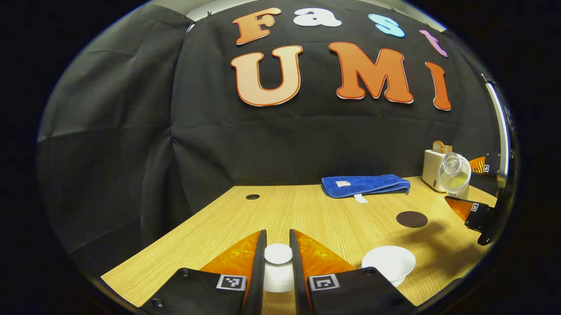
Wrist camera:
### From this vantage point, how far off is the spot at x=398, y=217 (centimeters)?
Roughly 33.1 cm

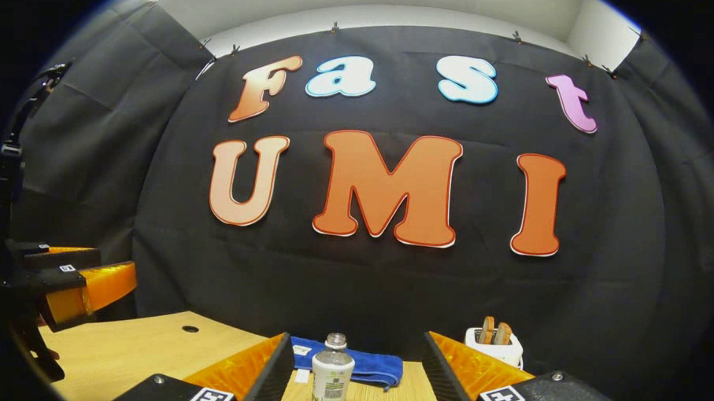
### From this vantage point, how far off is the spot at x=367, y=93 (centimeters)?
Roughly 66.9 cm

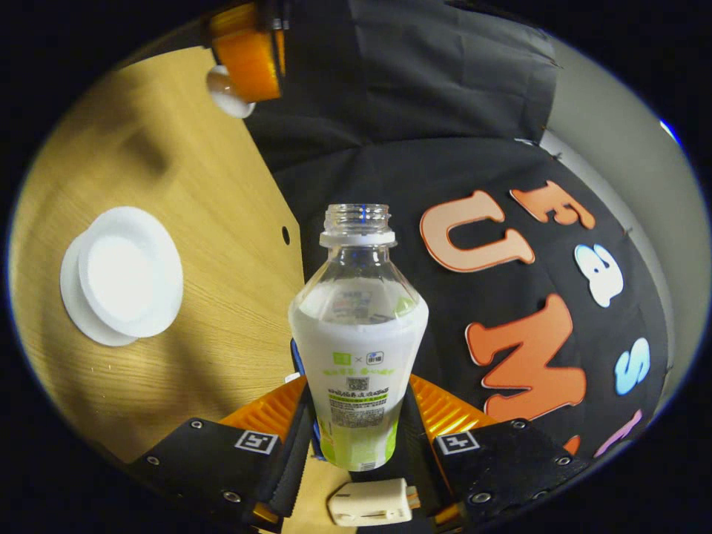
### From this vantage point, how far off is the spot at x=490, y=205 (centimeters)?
Roughly 61.5 cm

